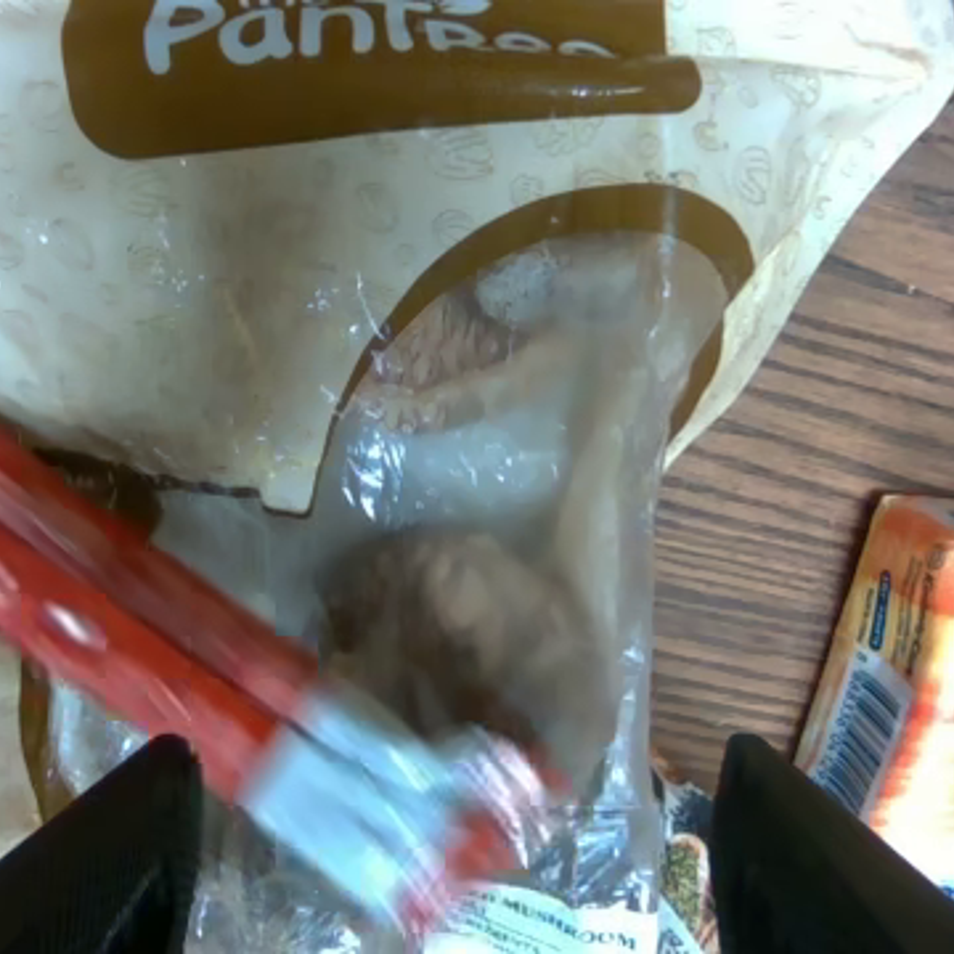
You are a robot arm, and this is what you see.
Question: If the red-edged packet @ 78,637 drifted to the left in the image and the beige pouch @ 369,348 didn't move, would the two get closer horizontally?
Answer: no

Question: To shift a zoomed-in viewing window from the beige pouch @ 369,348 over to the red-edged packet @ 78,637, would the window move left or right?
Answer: left

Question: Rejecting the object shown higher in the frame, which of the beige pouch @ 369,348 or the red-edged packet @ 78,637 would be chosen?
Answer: the red-edged packet

